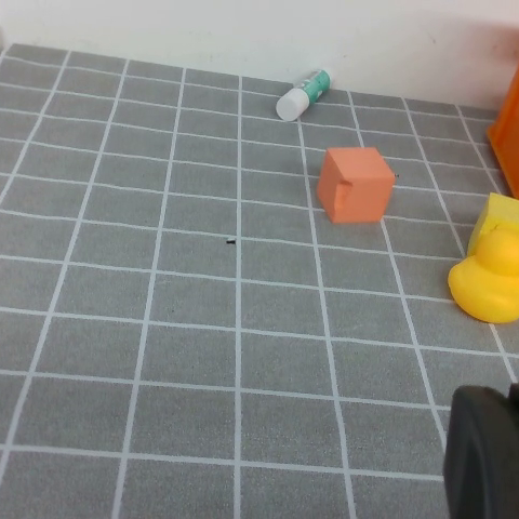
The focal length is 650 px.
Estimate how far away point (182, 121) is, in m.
0.521
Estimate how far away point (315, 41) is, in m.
0.571
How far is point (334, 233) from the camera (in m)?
0.437
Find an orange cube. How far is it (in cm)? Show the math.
Position in the image: (356, 178)
Endpoints: (318, 185), (393, 185)
Size in pixels = 393 - 318 = 75 px
True size ≈ 5.2 cm
Distance from the camera = focal length * true size / size in pixels = 650 * 5.2 / 75 = 45.1 cm
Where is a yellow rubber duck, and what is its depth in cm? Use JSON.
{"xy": [491, 289], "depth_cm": 37.9}
